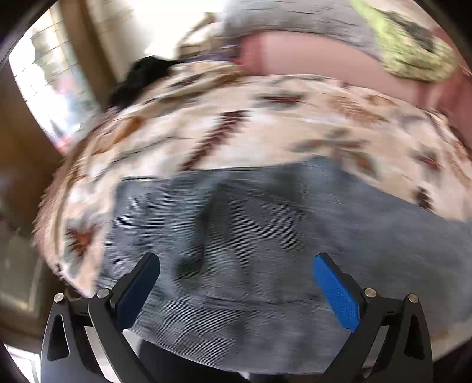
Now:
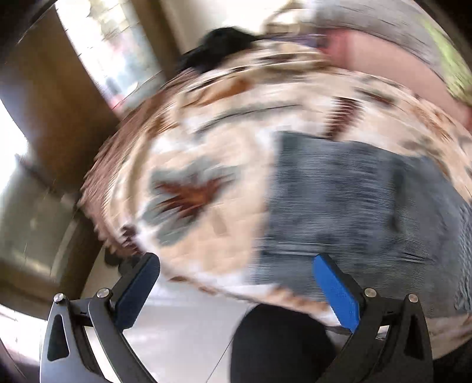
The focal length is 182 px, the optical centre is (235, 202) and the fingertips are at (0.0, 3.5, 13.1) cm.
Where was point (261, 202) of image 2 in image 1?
[102, 246]
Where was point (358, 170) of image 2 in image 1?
[164, 210]
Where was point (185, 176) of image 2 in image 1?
[79, 224]
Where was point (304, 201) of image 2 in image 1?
[118, 245]
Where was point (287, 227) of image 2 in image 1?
[109, 267]
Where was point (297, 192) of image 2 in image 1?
[115, 237]
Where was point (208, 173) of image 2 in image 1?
[89, 221]
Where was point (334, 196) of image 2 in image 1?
[137, 240]
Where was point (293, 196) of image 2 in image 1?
[113, 241]
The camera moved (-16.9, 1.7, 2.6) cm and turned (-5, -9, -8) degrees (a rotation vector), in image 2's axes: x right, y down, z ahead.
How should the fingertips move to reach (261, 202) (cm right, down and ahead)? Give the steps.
Same point in image 1: (102, 246)
Lens distortion: too large to triangulate
Depth by eye ≈ 20.7 cm
Right of the camera = (x - centre x) * depth / focal length = (261 - 235) * 20.7 / 182 = 3.0 cm
Down from the camera = (y - centre y) * depth / focal length = (202 - 202) * 20.7 / 182 = 0.0 cm
From the fingertips = (right, down, depth) - fingertips = (3.0, 0.0, 20.7) - (0.0, 3.5, 13.1) = (3.0, -3.5, 7.6) cm
Would the fingertips close on that exact spot? no
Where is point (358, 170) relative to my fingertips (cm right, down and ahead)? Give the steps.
Same point in image 1: (164, 210)
Lens distortion: too large to triangulate
Depth by eye ≈ 15.2 cm
Right of the camera ≈ 12.6 cm
Down from the camera ≈ -3.3 cm
From the fingertips = (right, down, depth) - fingertips = (12.6, -3.3, 15.2) - (0.0, 3.5, 13.1) = (12.6, -6.8, 2.1) cm
Would the fingertips close on that exact spot? no
